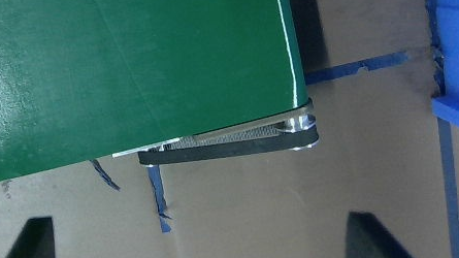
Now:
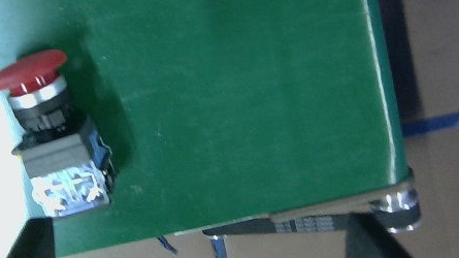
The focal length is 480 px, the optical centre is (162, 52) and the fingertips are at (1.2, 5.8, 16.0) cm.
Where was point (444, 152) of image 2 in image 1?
[346, 96]
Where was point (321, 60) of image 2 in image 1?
[231, 6]
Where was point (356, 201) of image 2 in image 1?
[264, 124]
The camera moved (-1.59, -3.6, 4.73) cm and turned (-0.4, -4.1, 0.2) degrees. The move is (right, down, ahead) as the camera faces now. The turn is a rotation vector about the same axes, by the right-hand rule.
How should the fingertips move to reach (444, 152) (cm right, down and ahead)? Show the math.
In image 1: (346, 96)
Lens distortion: small
Corrected for the turn = (346, 96) rotated by (0.4, 4.1, -0.2) degrees = (387, 93)
Disparity in y = 93 - 152 = -59 px
Pixels from centre = 93 - 52 = 41 px
Depth = (focal length * move down - pixels from centre * move ahead) / disparity = (480 * (-3.6) - 41 * 4.73) / (-59) = (-1728 - 193.93) / (-59) = -1921.93 / (-59) = 32.6 cm
Right of the camera = (x - centre x) * depth / focal length = (444 - 162) * 32.6 / 480 = 19.2 cm
Down from the camera = (y - centre y) * depth / focal length = (152 - 52) * 32.6 / 480 = 6.8 cm
From the fingertips = (right, down, depth) - fingertips = (19.2, 6.8, 32.6) - (1.2, 5.8, 16.0) = (18.0, 1.0, 16.6) cm
Between the fingers? no
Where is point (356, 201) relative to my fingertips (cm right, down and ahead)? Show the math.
In image 1: (264, 124)
Lens distortion: small
Corrected for the turn = (264, 124) rotated by (0.4, 4.1, -0.2) degrees = (301, 121)
Disparity in y = 121 - 201 = -80 px
Pixels from centre = 121 - 52 = 69 px
Depth = (focal length * move down - pixels from centre * move ahead) / disparity = (480 * (-3.6) - 69 * 4.73) / (-80) = (-1728 - 326.37) / (-80) = -2054.37 / (-80) = 25.7 cm
Right of the camera = (x - centre x) * depth / focal length = (356 - 162) * 25.7 / 480 = 10.4 cm
Down from the camera = (y - centre y) * depth / focal length = (201 - 52) * 25.7 / 480 = 8.0 cm
From the fingertips = (right, down, depth) - fingertips = (10.4, 8.0, 25.7) - (1.2, 5.8, 16.0) = (9.2, 2.2, 9.7) cm
Between the fingers? no
